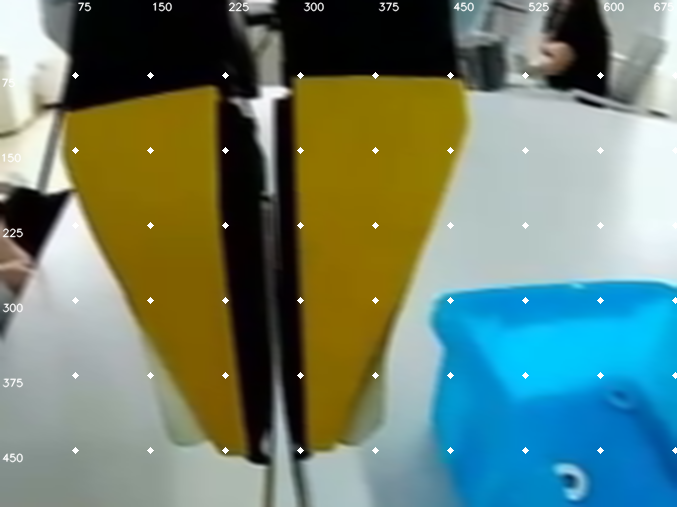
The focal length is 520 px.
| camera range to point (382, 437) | 178 millimetres |
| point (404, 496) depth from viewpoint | 156 millimetres |
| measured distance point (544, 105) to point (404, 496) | 742 millimetres |
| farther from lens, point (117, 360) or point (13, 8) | point (13, 8) |
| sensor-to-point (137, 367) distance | 205 millimetres |
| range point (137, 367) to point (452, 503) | 140 millimetres |
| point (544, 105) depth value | 750 millimetres |
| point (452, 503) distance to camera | 153 millimetres |
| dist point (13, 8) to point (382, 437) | 4604 millimetres |
